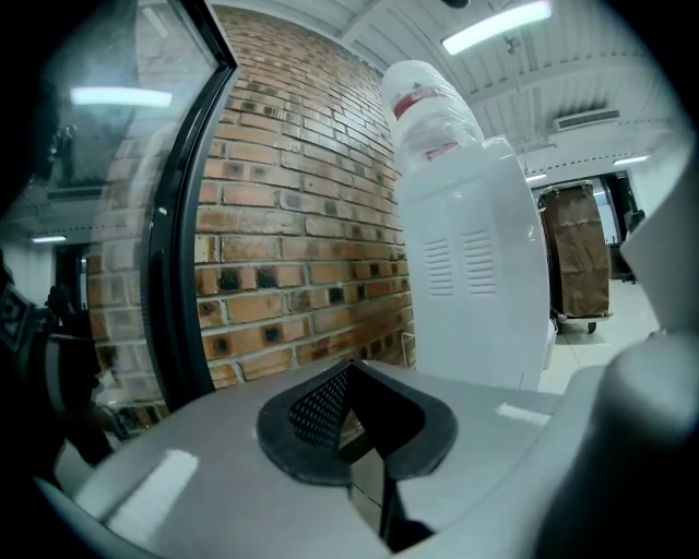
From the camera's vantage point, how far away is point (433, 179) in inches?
11.69

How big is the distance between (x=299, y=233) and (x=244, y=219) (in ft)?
0.41

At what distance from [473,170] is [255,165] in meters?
0.46

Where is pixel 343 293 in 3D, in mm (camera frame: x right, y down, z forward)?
(-15, 39, 435)

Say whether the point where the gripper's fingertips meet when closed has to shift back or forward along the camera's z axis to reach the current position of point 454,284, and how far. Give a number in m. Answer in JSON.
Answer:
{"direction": "forward", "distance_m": 0.184}

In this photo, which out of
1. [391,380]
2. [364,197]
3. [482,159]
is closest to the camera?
[391,380]

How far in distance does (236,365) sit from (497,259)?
0.52 m

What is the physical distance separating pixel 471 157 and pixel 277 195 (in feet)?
1.36

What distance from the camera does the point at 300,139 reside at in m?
0.38

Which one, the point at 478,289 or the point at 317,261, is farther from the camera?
the point at 317,261

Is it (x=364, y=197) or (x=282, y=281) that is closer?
(x=282, y=281)

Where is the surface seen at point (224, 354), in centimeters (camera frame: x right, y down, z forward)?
(-23.4, 14.3, 25.0)

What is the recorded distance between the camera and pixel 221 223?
10.42 inches

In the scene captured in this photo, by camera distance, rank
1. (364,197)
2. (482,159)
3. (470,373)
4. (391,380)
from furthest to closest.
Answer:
(364,197)
(470,373)
(482,159)
(391,380)

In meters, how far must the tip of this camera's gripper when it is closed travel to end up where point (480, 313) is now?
0.28

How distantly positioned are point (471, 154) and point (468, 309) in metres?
0.30

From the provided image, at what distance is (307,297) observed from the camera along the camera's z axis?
0.37m

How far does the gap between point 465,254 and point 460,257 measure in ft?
0.04

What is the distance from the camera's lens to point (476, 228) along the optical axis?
25.1 centimetres

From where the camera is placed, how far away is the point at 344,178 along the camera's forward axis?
472mm

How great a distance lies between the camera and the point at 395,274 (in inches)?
23.11

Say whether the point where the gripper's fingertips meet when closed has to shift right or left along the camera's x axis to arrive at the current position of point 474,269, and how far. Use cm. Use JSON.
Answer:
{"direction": "right", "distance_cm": 22.5}

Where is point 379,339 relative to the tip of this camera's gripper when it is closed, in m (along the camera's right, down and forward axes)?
(0.090, 0.141, 0.396)

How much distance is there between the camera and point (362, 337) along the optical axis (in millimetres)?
461

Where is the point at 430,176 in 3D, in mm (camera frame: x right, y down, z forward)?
(176, -220, 299)

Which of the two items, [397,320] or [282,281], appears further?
[397,320]

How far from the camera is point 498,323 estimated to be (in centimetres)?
23.1
